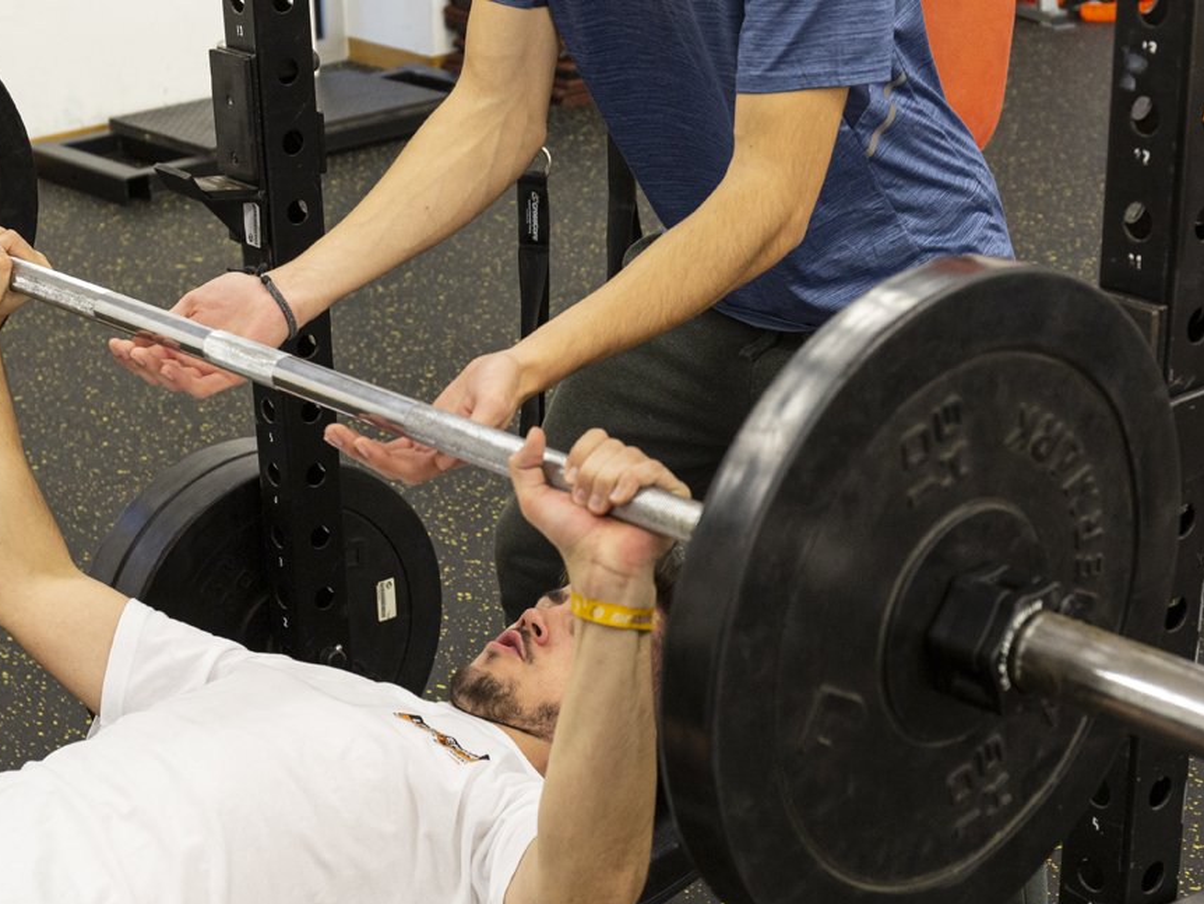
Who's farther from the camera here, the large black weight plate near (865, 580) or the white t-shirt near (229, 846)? The white t-shirt
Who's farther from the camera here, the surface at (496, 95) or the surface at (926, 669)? The surface at (496, 95)
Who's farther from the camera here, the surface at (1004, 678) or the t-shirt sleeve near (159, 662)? The t-shirt sleeve near (159, 662)
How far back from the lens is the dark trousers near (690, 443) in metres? 2.29 m
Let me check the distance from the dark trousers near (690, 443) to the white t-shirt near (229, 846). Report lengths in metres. 0.59 m
